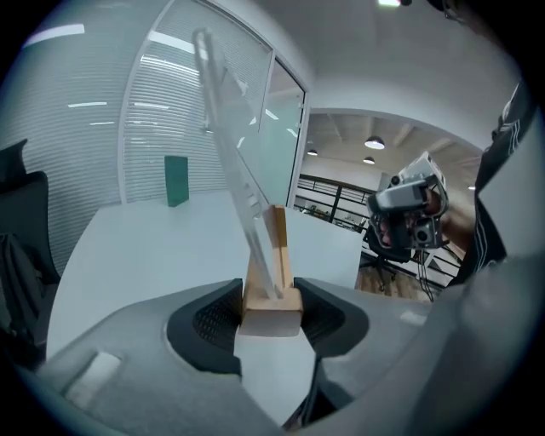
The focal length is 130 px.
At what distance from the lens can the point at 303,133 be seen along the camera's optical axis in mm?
1875

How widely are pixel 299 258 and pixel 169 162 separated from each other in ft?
2.33

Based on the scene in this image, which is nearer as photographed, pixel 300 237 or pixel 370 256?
pixel 300 237

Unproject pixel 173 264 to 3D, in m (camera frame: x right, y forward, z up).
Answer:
(-0.245, 0.264, -0.121)

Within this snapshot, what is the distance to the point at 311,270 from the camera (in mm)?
325

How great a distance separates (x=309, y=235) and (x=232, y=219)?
341mm

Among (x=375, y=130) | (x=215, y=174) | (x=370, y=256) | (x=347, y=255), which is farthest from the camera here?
(x=375, y=130)

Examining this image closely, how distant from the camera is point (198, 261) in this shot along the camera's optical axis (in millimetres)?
296

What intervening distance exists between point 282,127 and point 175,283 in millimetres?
1920

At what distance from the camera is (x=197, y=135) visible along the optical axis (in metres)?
0.75

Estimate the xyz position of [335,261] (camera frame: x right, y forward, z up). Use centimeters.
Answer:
(20.3, 37.0, -14.3)

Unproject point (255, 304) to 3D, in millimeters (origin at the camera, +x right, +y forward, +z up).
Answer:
(-12, 82, -64)

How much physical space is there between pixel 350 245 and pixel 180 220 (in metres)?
0.70

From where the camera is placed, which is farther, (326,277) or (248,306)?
(326,277)

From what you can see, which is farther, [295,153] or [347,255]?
[295,153]

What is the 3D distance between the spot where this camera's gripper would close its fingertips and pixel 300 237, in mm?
397

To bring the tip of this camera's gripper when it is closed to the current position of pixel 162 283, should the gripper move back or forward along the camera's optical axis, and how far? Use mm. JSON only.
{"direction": "forward", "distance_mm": 96}

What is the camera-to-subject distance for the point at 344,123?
3.55 metres

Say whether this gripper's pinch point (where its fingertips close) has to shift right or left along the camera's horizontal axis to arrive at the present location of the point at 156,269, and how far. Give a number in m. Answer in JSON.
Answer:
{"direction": "left", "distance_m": 0.283}

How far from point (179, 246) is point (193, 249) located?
49 mm

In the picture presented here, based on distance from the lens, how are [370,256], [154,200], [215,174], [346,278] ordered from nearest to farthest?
[346,278], [154,200], [215,174], [370,256]

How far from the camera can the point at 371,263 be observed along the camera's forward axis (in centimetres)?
143.3

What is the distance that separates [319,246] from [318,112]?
2515 mm

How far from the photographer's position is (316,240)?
48.2cm

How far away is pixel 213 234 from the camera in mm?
421

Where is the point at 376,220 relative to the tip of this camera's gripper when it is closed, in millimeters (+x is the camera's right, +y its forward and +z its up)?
(158, 60, 45)

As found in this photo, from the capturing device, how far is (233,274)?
0.28 metres
